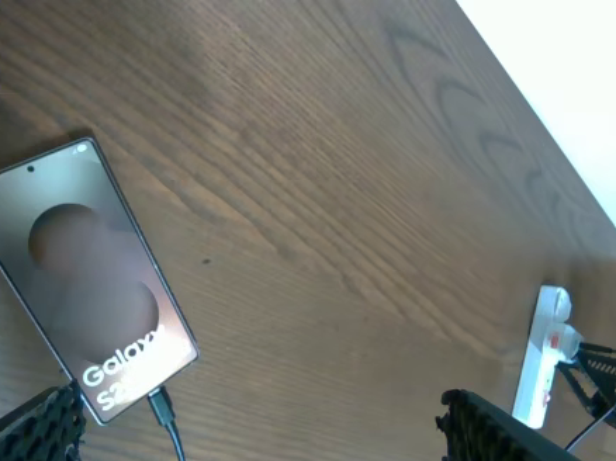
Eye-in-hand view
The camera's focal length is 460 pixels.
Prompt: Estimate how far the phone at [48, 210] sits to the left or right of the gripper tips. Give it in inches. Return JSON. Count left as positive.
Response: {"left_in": 5.0}

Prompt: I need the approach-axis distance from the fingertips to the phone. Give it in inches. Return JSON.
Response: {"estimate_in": 6.6}

